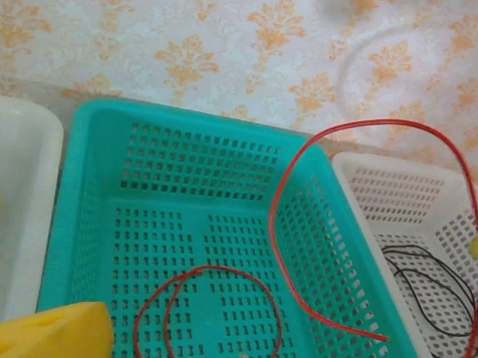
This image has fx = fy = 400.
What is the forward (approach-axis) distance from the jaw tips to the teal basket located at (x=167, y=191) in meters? 0.317
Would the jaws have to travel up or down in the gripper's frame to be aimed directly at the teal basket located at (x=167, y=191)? down
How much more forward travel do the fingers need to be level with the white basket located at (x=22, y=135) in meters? 0.234
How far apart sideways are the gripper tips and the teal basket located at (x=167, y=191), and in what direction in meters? 0.152 to the left
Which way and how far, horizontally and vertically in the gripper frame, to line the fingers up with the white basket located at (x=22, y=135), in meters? 0.233 to the left; 0.041 down
